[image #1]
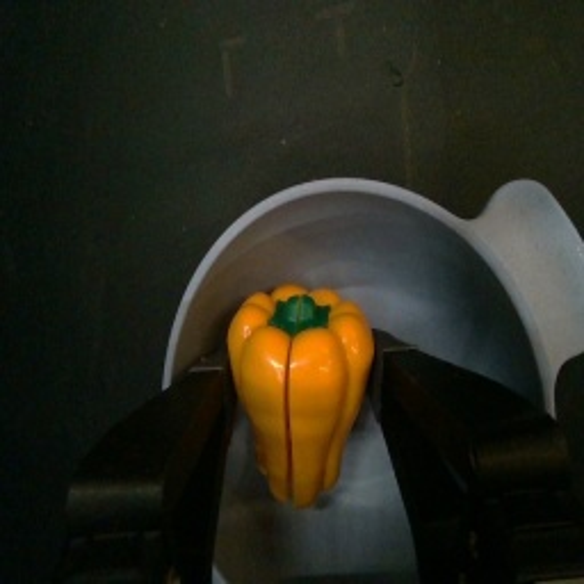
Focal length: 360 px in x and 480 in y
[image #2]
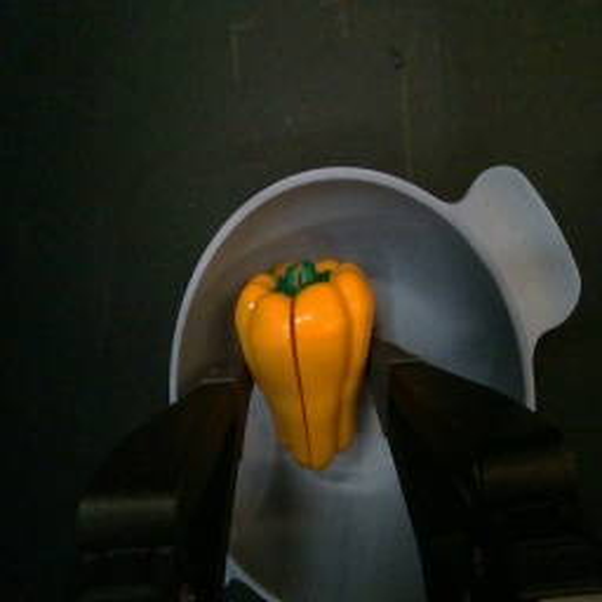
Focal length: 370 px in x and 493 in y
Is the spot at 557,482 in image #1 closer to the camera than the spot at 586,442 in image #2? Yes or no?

Yes.

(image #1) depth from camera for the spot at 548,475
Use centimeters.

7.2 cm.

